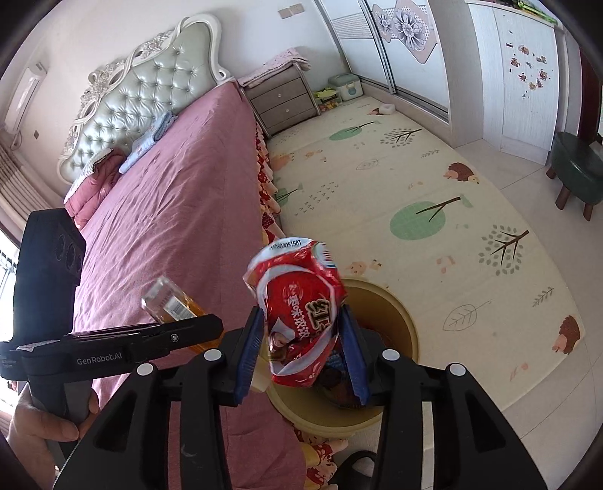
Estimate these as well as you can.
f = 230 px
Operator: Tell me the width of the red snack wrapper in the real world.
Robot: 0.041 m.
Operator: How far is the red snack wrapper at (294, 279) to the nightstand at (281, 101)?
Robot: 1.634 m.
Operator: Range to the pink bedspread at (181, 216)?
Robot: 0.349 m.
